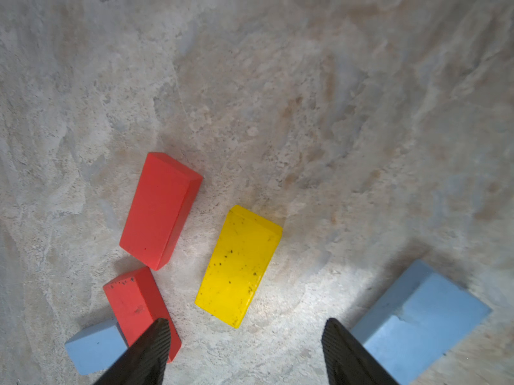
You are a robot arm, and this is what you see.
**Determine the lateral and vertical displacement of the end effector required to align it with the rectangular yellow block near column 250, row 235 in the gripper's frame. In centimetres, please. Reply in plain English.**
Adjust 0 cm right and 2 cm up.

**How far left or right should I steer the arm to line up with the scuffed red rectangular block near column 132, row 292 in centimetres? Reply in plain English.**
Approximately 8 cm left.

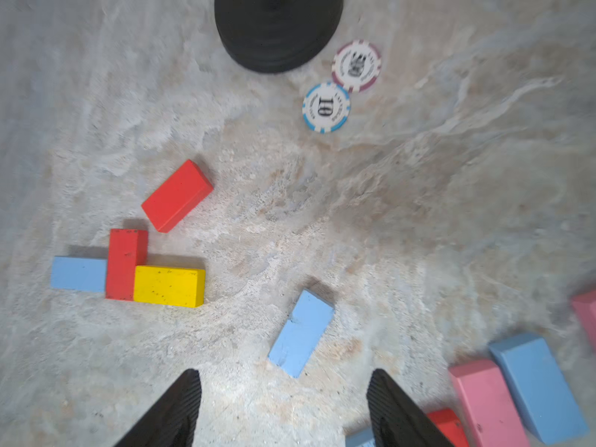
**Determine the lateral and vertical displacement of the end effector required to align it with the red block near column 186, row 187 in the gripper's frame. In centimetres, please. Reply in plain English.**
Adjust 8 cm left and 2 cm up.

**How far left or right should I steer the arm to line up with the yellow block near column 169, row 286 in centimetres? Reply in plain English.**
Approximately 10 cm left.

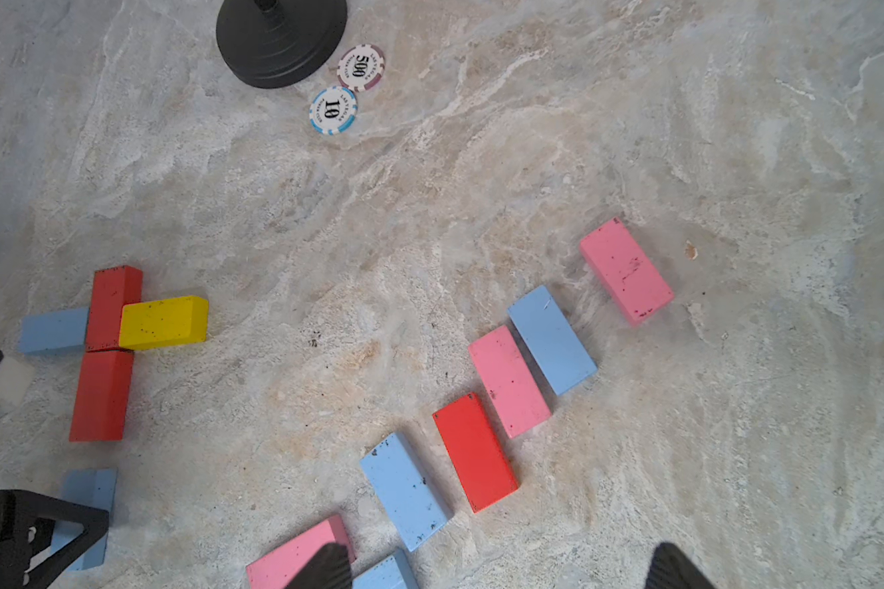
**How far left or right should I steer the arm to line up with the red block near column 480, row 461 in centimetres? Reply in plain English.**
Approximately 1 cm left.

